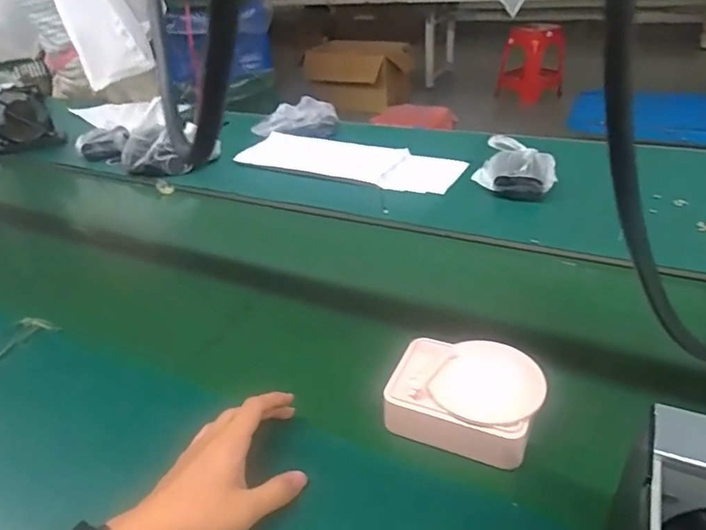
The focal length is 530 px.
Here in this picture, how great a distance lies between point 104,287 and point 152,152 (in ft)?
2.427

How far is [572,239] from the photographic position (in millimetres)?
746

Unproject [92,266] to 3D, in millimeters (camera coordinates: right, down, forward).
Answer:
(-777, 5, 1548)

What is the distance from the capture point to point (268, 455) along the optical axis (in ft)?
1.487

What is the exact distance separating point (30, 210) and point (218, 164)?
65.9cm

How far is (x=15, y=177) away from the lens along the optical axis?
1.227m

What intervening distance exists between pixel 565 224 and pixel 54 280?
1386 mm

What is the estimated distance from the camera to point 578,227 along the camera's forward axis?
762mm

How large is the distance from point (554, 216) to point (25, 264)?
4.452 ft

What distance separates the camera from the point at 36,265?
4.749 ft

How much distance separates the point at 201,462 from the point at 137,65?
137.7 cm

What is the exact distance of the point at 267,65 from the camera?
2.684m

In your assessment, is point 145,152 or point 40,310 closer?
point 145,152

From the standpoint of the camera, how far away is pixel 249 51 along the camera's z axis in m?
2.643

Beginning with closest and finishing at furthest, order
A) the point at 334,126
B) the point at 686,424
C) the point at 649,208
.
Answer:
the point at 686,424 → the point at 649,208 → the point at 334,126

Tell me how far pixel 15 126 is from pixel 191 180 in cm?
59.1

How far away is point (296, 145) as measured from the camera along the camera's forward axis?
3.454 feet

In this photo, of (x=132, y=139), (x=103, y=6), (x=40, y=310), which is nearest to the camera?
(x=132, y=139)

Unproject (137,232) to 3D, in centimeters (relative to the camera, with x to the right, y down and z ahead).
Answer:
(-43.1, -6.5, 104.2)

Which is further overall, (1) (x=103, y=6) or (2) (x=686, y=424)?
(1) (x=103, y=6)

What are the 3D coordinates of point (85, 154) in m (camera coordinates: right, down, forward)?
(-0.548, -0.227, 1.068)

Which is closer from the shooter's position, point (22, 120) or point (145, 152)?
point (145, 152)

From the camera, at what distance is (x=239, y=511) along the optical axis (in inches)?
15.49
